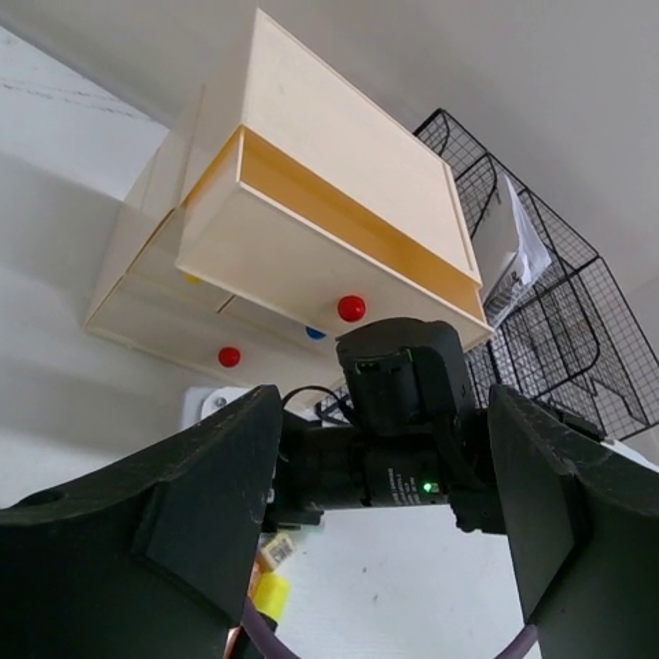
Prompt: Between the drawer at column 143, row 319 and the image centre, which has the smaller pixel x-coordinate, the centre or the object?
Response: the object

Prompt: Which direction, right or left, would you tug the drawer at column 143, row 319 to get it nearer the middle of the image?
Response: right

